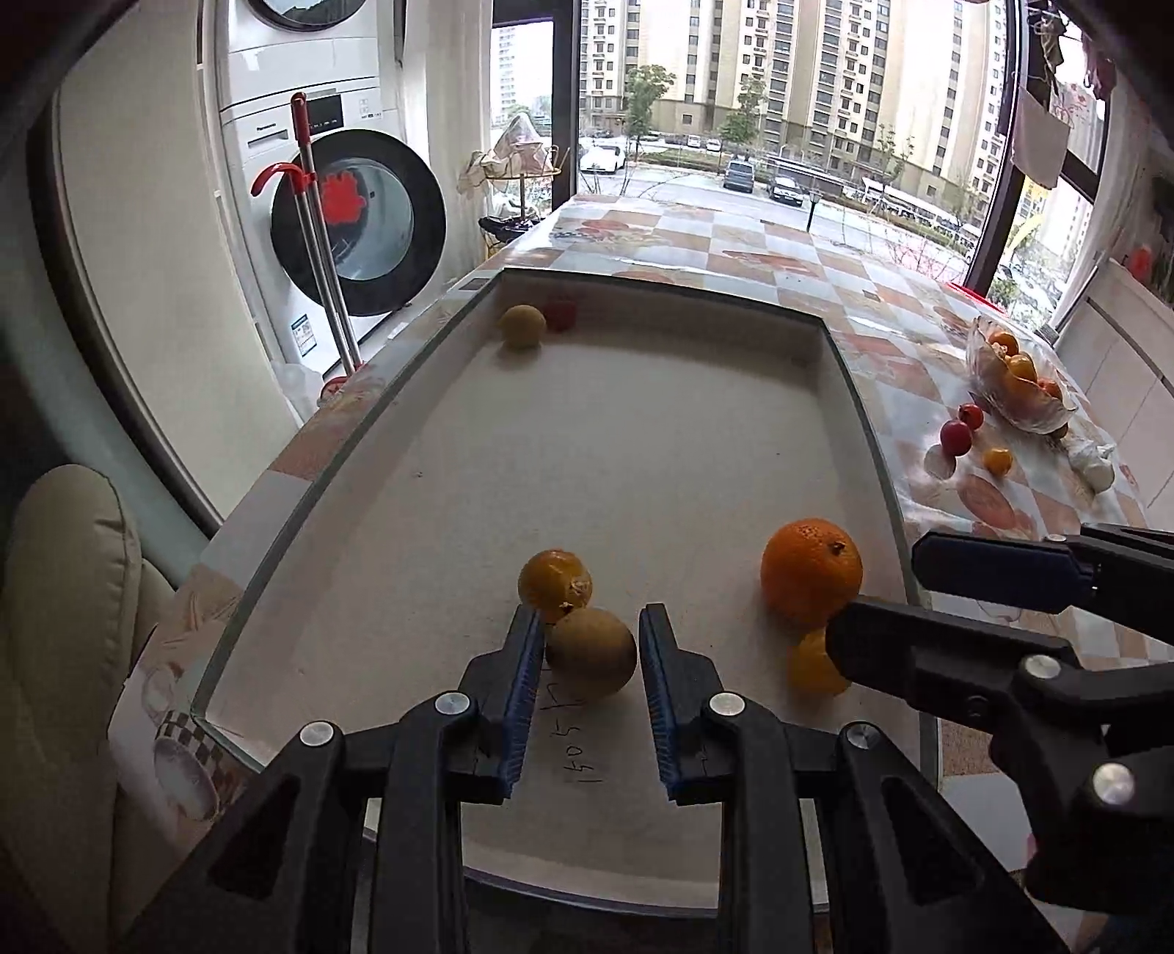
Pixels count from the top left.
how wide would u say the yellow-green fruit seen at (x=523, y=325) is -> 1.1 inches
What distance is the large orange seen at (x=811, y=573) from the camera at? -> 5.0 inches
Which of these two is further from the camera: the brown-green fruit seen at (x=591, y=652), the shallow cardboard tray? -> the shallow cardboard tray
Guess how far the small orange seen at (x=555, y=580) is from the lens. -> 5.1 inches
